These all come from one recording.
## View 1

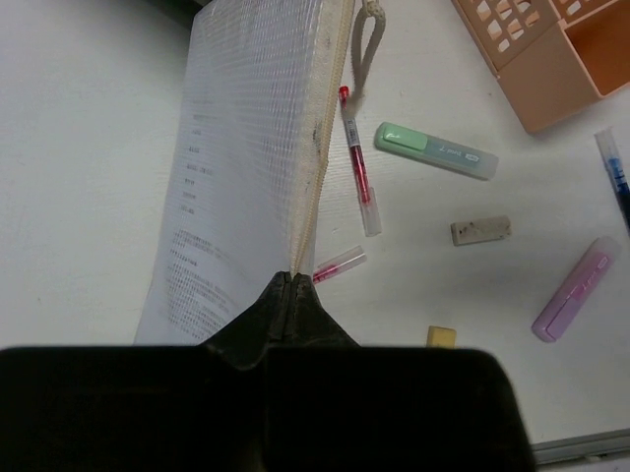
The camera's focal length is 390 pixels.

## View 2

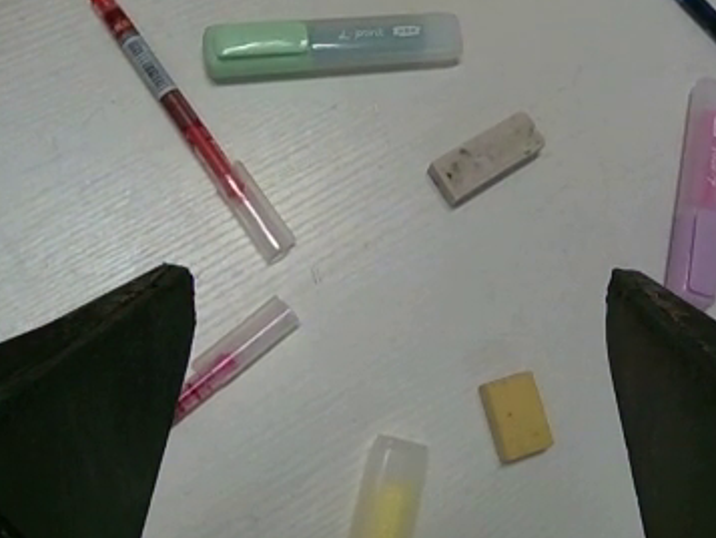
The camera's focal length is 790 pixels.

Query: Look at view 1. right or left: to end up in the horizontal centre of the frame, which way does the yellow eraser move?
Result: Left
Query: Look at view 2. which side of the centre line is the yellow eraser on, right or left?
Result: Right
